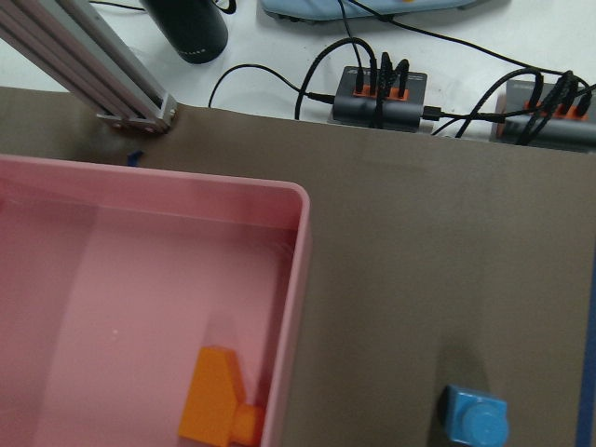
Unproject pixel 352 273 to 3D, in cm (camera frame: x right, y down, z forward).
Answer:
(4.4, 4.2, 35.2)

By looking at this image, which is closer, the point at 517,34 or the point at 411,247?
the point at 411,247

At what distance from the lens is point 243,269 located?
1.206ft

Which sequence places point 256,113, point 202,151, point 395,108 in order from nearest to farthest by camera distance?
point 202,151 → point 395,108 → point 256,113

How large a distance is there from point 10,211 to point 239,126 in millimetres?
240

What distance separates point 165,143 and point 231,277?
0.476ft

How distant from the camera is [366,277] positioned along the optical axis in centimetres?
35.0

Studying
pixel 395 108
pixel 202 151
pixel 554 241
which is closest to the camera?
pixel 554 241

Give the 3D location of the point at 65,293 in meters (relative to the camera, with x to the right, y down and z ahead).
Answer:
(-0.213, 0.066, 0.393)

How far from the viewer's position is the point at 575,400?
307 millimetres

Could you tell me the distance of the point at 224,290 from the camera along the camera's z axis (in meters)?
0.367

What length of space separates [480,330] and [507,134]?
0.213 meters

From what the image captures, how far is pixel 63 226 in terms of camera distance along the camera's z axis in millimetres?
408

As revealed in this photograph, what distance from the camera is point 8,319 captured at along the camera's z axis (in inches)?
15.63

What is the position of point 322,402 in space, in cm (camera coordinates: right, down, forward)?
(1.9, 14.1, 33.4)

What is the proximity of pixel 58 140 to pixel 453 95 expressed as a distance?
1.392ft

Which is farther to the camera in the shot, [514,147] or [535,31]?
[535,31]

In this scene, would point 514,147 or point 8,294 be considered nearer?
point 514,147

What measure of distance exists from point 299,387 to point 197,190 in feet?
0.568

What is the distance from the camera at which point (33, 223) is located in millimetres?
414

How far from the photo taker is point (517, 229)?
33.9cm

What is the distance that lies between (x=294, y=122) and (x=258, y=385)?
0.750ft

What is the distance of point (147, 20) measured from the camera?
58.8 centimetres
